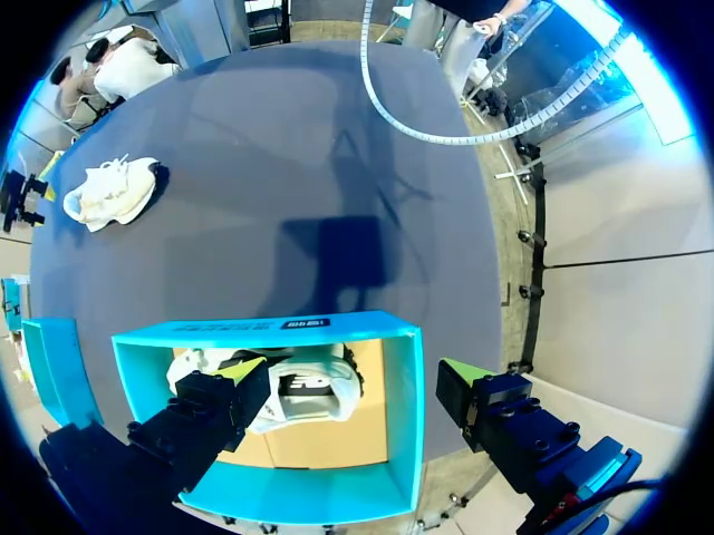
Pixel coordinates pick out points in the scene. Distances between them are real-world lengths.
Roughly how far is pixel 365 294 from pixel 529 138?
73.29 inches

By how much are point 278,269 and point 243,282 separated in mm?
58

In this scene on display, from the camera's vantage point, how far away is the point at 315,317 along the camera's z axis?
33.2cm

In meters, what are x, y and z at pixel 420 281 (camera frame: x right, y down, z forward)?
(0.102, 0.013, 0.362)

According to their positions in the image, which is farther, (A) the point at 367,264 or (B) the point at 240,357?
(A) the point at 367,264

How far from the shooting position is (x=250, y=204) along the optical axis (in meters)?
0.334

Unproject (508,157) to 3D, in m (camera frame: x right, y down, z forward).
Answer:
(1.130, -0.852, 1.321)

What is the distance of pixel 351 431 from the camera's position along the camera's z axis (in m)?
0.329

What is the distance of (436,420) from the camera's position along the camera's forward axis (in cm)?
35.7

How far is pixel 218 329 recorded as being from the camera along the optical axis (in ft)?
0.808

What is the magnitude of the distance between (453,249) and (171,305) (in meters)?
0.491

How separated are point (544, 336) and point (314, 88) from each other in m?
1.631

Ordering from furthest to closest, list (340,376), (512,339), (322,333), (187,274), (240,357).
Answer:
1. (512,339)
2. (187,274)
3. (240,357)
4. (340,376)
5. (322,333)

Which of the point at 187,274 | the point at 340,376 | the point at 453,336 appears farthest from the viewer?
the point at 453,336

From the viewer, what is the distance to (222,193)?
32.9 centimetres

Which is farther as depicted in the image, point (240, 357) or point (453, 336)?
point (453, 336)

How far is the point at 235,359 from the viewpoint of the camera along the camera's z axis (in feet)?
0.879

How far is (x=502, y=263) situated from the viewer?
4.121ft

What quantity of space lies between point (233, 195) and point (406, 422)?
412mm

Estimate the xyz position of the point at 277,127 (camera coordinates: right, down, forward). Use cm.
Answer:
(-13.8, -25.8, 34.5)

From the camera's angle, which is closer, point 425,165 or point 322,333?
point 322,333

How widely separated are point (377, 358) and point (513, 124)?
2.002 m

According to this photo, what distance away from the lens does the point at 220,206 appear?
32.7cm
